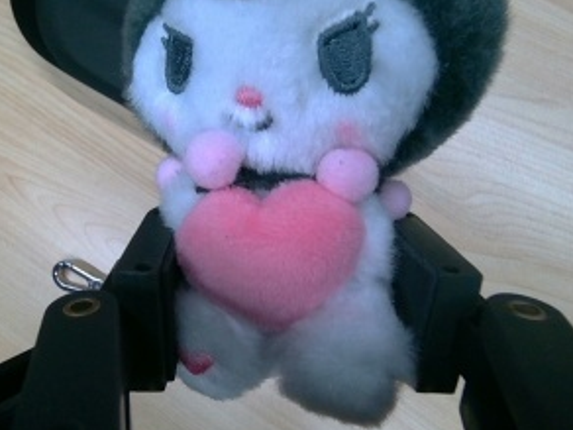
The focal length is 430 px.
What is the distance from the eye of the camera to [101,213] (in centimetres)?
30.4

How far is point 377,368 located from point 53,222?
0.302 meters

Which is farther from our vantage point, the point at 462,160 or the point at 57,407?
the point at 462,160

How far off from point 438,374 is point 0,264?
1.111 feet

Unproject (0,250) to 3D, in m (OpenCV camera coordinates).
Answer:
(-0.222, 0.027, 0.309)

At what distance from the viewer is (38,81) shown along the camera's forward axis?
0.313 m

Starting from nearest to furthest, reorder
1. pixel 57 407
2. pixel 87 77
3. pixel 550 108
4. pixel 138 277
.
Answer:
1. pixel 57 407
2. pixel 138 277
3. pixel 550 108
4. pixel 87 77

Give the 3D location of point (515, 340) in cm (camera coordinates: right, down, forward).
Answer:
(3.2, 1.8, 6.3)

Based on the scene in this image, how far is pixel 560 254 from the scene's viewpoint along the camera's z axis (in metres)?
0.280

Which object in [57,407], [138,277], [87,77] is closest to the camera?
[57,407]

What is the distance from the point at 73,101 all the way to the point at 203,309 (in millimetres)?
295

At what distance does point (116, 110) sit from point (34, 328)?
176 millimetres

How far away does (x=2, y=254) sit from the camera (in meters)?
0.309

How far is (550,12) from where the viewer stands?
28.9cm

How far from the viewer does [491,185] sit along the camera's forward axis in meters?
0.285

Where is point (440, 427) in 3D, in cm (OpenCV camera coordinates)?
(9.7, 13.5, 27.9)

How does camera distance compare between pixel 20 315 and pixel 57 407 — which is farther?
pixel 20 315

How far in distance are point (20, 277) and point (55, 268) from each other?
3.7cm

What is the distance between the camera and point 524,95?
11.30 inches

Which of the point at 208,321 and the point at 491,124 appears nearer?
the point at 208,321

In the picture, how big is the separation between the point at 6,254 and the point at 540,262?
0.374 m

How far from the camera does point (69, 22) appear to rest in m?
0.312

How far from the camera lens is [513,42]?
0.949 feet
